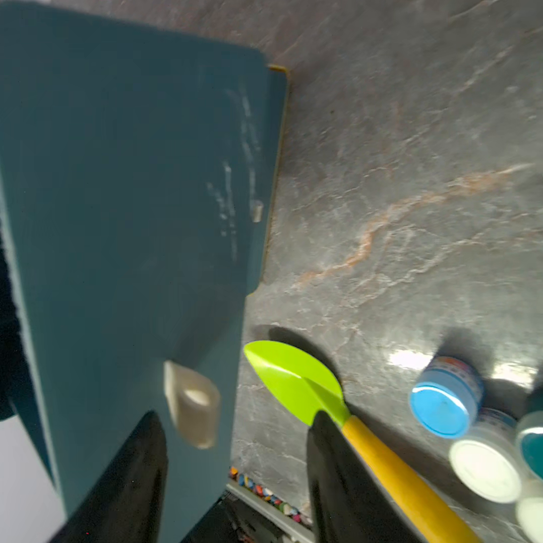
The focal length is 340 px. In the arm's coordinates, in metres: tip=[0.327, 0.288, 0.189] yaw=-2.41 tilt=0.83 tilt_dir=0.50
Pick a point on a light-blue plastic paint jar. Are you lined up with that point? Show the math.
Light-blue plastic paint jar: at (446, 392)
Going straight down, the gripper lands at: (445, 268)
Offset right in the picture ≈ 0.019 m
Offset up in the picture ≈ -0.058 m
Picture right, in the arm's axes = (cos(yaw), sin(yaw)) = (cos(-2.41), sin(-2.41)) = (-0.744, -0.668)
Picture up, in the arm's axes = (-sin(yaw), cos(yaw)) = (0.668, -0.744)
Move = offset right * picture right + offset up * picture up = 0.019 * (-0.744, -0.668) + (-0.058) * (0.668, -0.744) = (-0.053, 0.030) m
Target = tip + move = (0.327, 0.288) + (-0.053, 0.030) = (0.274, 0.318) m
Length of the move = sqrt((-0.053)^2 + 0.030^2) = 0.061 m
Lined up (within 0.02 m)? 0.061 >= 0.02, so no
